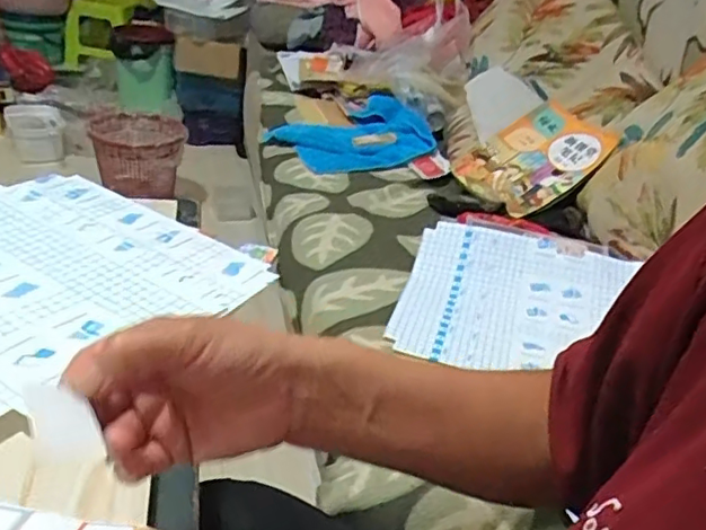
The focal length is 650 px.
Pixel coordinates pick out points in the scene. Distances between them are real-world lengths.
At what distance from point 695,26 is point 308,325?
0.979 m

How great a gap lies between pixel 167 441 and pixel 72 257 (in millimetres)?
292

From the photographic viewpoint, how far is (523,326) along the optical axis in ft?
2.812

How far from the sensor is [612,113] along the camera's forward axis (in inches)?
50.58

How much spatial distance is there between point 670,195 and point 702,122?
13.4 cm

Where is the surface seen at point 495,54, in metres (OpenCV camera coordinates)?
(0.337, -0.497, 1.533)

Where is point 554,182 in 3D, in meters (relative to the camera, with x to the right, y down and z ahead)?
(0.364, -0.150, 1.175)

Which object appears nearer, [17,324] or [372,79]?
[17,324]

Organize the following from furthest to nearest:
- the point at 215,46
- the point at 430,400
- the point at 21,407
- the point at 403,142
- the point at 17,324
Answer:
the point at 215,46 → the point at 403,142 → the point at 17,324 → the point at 21,407 → the point at 430,400

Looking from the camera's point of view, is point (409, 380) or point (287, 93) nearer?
point (409, 380)

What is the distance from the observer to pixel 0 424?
0.390 metres

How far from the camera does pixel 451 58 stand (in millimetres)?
1548

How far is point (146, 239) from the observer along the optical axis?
0.602 metres

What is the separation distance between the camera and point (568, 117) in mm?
1289

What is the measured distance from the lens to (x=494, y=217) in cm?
110.7

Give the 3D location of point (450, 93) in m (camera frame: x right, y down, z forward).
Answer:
(0.225, -0.397, 1.499)

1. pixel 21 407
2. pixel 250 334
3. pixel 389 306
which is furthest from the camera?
pixel 389 306

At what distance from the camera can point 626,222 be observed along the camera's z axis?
3.322 ft

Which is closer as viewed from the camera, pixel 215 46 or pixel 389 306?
pixel 389 306

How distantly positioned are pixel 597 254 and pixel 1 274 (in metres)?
0.777

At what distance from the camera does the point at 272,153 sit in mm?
1301

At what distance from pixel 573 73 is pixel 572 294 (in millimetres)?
686

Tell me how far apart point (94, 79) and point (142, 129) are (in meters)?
0.993
